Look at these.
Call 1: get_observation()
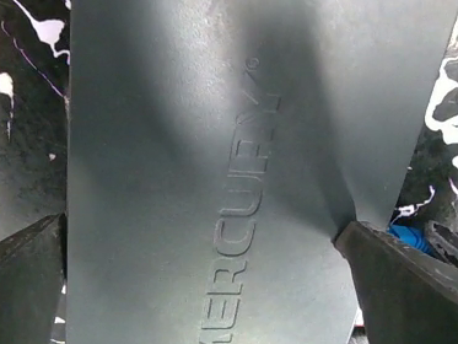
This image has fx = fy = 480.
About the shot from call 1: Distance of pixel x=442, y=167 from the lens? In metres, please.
0.178 m.
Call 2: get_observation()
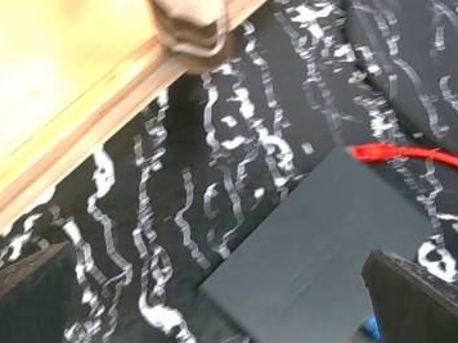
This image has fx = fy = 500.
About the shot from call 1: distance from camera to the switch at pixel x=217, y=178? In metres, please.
0.135 m.
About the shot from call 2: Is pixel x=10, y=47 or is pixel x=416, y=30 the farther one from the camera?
Pixel x=416, y=30.
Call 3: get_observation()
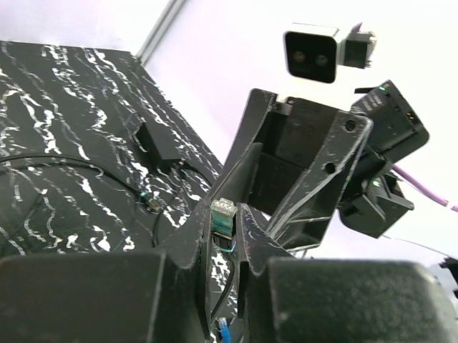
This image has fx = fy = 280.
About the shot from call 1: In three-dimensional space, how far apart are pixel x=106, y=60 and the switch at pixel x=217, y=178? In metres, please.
0.044 m.
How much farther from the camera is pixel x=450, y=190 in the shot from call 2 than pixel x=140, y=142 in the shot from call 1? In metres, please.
0.293 m.
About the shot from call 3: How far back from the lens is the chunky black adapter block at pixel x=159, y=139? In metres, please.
0.622 m.
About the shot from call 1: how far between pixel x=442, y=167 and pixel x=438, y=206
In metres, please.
0.017 m.
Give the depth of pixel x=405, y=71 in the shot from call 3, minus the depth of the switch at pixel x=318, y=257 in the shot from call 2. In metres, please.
0.218 m.
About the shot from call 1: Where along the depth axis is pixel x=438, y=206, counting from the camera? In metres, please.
0.186 m.
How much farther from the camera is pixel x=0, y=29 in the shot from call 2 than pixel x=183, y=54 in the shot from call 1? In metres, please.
0.312 m.
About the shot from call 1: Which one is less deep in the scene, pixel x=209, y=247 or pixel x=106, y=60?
Pixel x=106, y=60.
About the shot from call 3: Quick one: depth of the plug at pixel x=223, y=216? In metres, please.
0.130 m.
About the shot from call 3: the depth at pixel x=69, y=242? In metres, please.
0.410 m.
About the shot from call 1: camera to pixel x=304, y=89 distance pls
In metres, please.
0.129 m.
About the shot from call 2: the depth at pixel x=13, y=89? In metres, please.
0.409 m.
